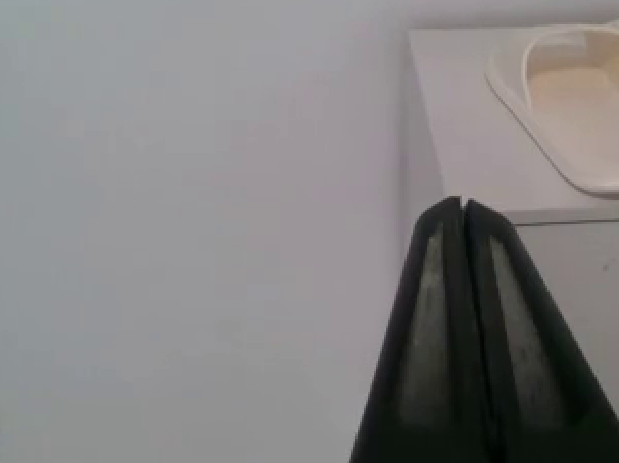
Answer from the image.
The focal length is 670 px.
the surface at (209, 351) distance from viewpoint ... 0.691 metres
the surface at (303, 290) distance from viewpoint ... 0.644 metres
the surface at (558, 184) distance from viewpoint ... 0.304 metres
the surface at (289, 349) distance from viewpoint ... 0.690 metres
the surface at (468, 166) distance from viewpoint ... 0.322 metres
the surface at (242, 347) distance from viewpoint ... 0.688 metres
